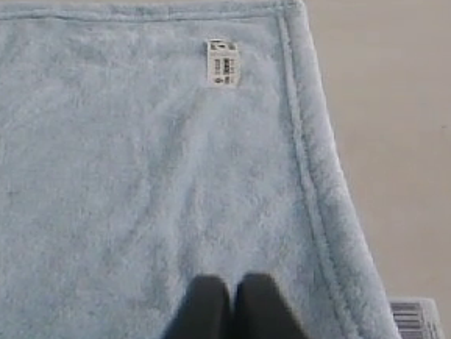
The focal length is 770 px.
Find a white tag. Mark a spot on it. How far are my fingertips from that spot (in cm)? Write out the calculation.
Where the fingertips would meet: at (236, 330), depth: about 12.0 cm
White tag: at (417, 317), depth: about 33.2 cm
Forward = object depth - fingertip depth = 33.2 - 12.0 = 21.2 cm
Right of the fingertips: about 7.7 cm
Down from the fingertips: about 5.1 cm
Distance = sqrt(forward^2 + right^2 + down^2) = sqrt(21.2^2 + 7.7^2 + 5.1^2) = 23.1 cm
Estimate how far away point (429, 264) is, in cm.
35.7
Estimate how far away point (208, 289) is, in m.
0.11
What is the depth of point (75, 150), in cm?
41.4
